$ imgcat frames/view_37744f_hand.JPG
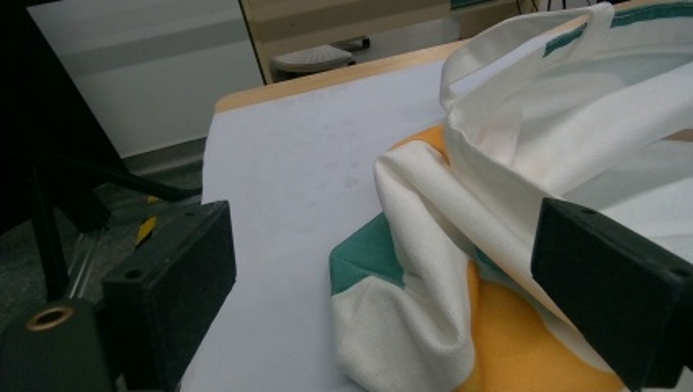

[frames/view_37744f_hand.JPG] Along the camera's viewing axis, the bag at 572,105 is 244 millimeters out.
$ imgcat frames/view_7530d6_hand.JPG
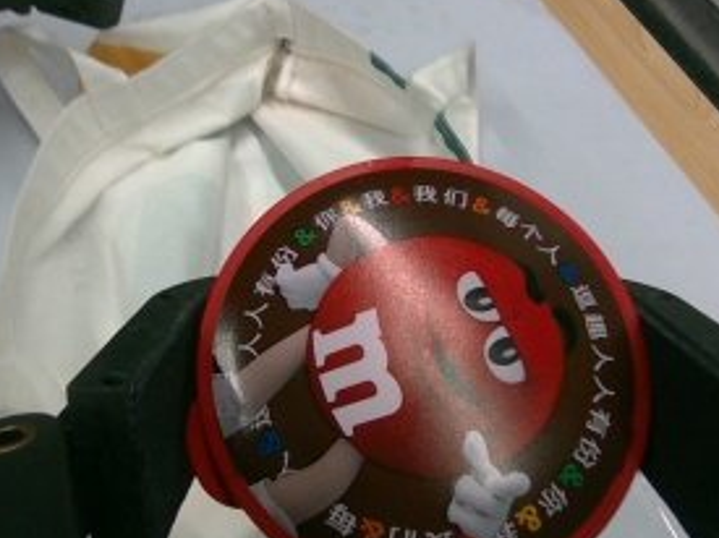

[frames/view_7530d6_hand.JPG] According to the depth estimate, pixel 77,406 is 65 millimeters from the camera.
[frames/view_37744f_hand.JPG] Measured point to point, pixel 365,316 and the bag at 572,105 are 205 millimeters apart.
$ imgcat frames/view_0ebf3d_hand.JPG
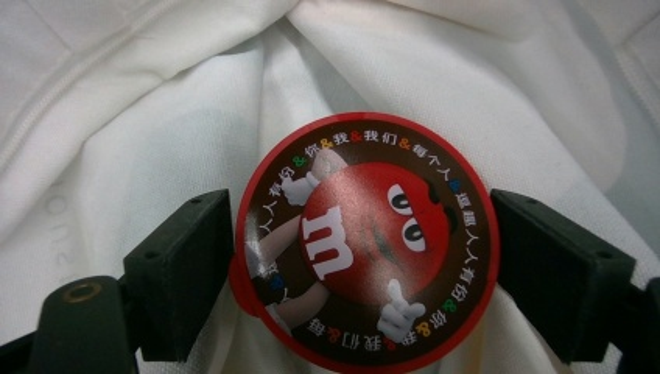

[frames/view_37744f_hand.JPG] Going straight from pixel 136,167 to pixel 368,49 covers 1346 millimeters.
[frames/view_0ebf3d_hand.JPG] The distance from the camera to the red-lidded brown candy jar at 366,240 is 78 millimeters.
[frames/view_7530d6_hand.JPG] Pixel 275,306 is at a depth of 85 millimeters.
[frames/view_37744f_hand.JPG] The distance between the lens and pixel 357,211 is 251 millimeters.
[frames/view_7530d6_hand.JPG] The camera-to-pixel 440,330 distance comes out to 84 millimeters.
